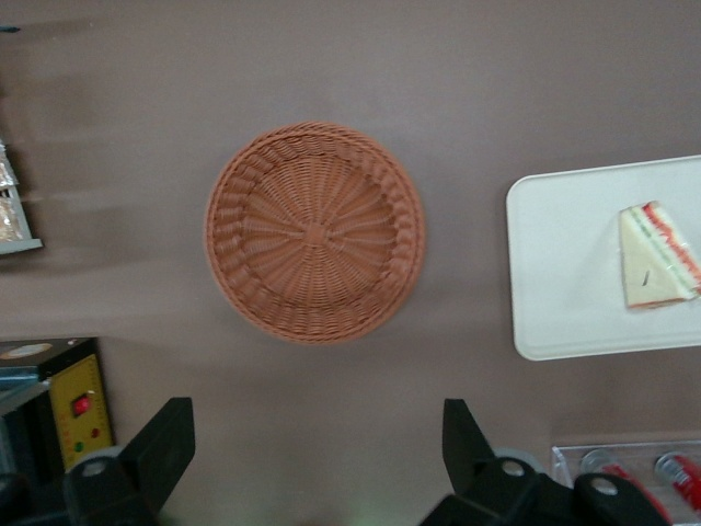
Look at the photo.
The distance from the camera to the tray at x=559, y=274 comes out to 600 mm.
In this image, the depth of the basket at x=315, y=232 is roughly 602 mm.
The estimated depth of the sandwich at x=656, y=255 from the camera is 587 mm.
